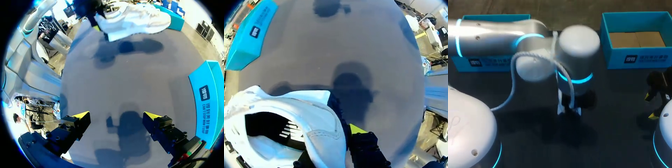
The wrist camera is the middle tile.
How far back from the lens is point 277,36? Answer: 25 cm
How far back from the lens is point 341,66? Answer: 22 cm
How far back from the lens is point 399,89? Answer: 20 cm
